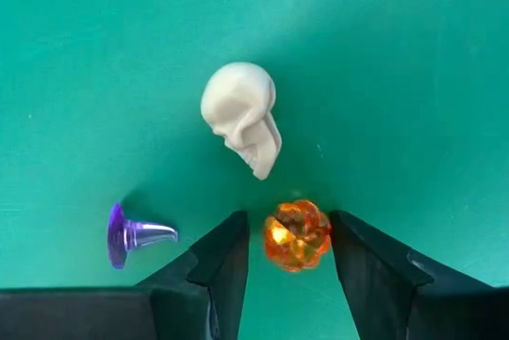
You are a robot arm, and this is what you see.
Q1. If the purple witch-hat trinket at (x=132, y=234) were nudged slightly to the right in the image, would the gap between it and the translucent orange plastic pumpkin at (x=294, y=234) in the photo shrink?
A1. yes

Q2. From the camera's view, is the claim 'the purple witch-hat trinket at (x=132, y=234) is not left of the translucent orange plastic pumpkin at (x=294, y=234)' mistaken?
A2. yes

